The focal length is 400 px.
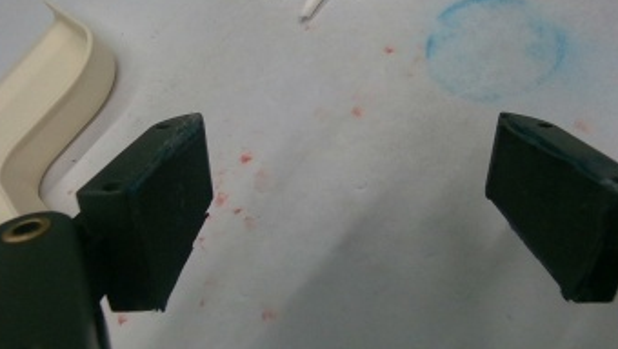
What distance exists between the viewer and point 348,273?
11.9 cm

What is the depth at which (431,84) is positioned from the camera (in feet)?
0.448

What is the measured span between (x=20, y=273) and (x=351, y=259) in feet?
0.271

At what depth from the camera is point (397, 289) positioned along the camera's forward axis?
0.112 metres

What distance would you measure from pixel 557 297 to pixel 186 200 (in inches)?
3.72

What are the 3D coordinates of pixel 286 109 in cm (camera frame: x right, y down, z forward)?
(-0.9, -2.6, 15.6)

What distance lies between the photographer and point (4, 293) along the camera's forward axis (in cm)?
5.8

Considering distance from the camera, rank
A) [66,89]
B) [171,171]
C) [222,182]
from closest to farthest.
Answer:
[171,171] < [222,182] < [66,89]

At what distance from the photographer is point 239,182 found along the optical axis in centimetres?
14.9

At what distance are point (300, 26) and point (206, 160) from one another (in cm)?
9.5

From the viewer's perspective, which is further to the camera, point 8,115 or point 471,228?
point 8,115

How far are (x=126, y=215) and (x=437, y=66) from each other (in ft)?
0.371

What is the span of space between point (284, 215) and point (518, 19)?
0.355ft

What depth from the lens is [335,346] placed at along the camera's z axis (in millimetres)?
112

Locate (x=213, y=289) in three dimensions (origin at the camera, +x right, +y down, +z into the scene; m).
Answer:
(-0.031, 0.038, 0.134)

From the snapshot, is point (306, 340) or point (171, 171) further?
point (306, 340)

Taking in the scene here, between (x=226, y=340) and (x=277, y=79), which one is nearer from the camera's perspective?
(x=226, y=340)

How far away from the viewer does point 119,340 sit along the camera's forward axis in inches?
5.46

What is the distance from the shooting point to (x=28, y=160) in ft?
0.596

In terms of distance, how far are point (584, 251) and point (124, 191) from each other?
0.084 meters

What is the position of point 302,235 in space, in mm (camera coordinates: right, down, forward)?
(-2, 20, 130)

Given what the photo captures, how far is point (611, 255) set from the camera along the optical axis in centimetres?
6.8

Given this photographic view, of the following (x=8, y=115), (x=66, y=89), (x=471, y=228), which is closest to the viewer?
(x=471, y=228)
